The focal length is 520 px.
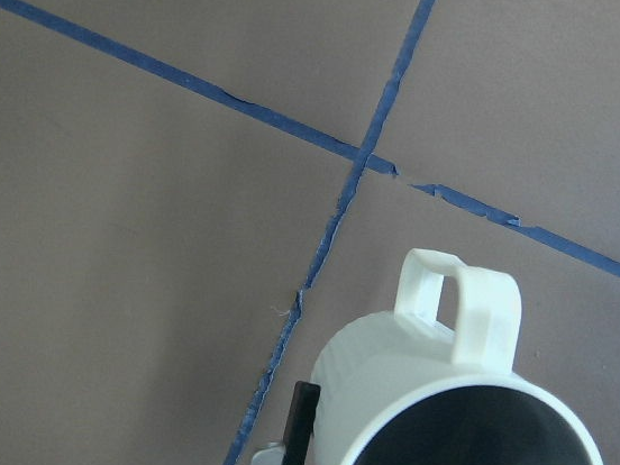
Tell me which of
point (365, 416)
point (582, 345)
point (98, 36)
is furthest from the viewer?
point (582, 345)

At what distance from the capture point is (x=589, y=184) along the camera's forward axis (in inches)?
15.17

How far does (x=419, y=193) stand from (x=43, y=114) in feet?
0.889

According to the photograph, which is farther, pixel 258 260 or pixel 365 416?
pixel 258 260

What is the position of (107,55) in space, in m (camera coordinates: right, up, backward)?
(-0.140, 0.122, -0.365)

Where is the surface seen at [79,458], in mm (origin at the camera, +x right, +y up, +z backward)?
(-171, -168, -381)

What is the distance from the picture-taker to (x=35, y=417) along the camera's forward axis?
14.87 inches

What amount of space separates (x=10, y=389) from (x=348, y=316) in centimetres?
25.3

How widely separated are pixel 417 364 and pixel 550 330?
0.260m

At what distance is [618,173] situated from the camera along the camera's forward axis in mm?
386

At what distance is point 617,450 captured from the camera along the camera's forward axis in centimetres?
39.9

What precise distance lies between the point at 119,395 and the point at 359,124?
0.264 metres

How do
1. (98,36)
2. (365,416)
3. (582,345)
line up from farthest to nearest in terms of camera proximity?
1. (582,345)
2. (98,36)
3. (365,416)

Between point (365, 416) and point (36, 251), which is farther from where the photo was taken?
point (36, 251)

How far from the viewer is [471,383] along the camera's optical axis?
166 millimetres

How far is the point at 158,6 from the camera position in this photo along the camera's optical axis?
365 millimetres

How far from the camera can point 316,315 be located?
38.2 centimetres

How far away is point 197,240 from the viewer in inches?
14.78

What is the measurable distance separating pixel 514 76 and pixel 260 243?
218 millimetres

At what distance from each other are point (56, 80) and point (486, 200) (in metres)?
0.316

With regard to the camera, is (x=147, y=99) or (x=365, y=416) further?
(x=147, y=99)

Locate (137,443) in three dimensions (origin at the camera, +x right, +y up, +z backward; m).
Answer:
(-0.128, -0.156, -0.382)

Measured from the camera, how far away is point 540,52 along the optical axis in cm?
37.8
